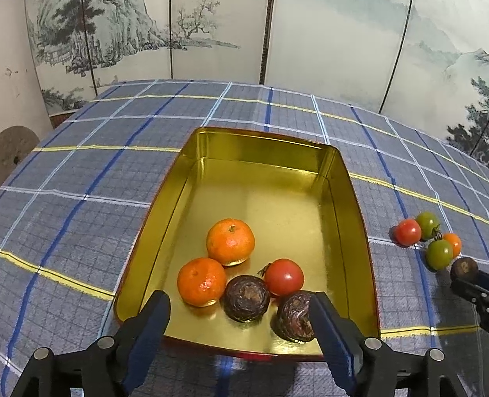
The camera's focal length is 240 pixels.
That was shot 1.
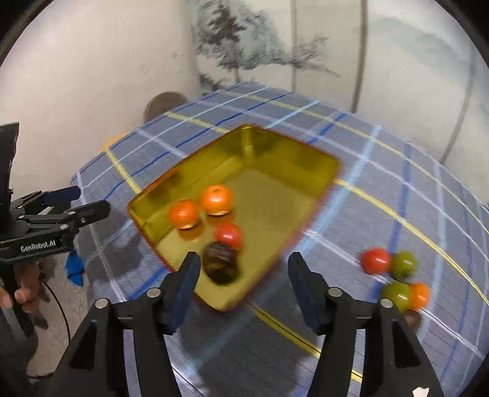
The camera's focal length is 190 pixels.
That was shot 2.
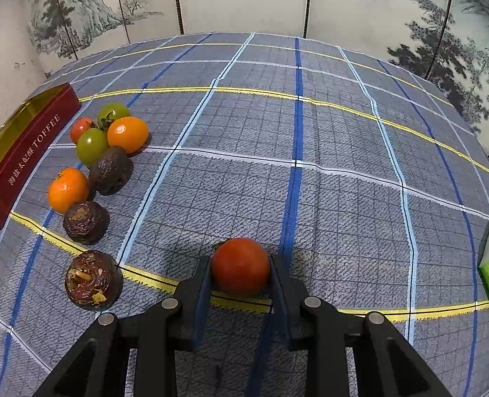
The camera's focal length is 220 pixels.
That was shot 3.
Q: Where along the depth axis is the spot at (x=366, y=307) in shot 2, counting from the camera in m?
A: 0.060m
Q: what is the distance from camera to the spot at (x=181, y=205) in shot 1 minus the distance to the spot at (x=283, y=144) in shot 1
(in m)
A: -0.037m
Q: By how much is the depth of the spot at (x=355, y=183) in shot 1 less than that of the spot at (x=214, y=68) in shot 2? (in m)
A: 0.958m
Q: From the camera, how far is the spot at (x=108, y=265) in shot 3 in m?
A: 0.111m
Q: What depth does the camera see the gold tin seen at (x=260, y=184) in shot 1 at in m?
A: 0.282m
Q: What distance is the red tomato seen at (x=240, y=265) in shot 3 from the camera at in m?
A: 0.102m
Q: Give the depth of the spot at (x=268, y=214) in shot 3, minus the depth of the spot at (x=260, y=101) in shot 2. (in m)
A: -0.349m
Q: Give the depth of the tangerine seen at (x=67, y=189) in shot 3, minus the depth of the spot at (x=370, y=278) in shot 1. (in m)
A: -0.029m
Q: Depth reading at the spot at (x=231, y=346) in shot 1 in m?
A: 0.153m
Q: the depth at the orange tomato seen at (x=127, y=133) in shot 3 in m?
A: 0.159m
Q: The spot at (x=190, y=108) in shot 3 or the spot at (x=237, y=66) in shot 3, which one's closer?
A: the spot at (x=190, y=108) in shot 3
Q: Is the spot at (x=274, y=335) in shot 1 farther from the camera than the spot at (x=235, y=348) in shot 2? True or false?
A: true
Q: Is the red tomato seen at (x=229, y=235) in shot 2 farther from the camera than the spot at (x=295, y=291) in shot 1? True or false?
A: true
